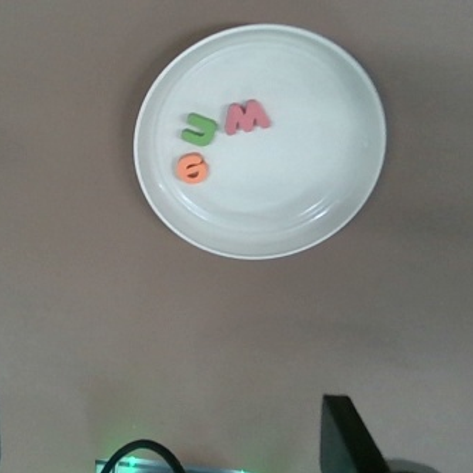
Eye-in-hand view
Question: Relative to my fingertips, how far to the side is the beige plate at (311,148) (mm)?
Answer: 105 mm to the right

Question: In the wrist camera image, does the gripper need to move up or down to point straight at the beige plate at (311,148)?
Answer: up

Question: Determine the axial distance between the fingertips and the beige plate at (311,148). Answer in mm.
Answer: 299 mm

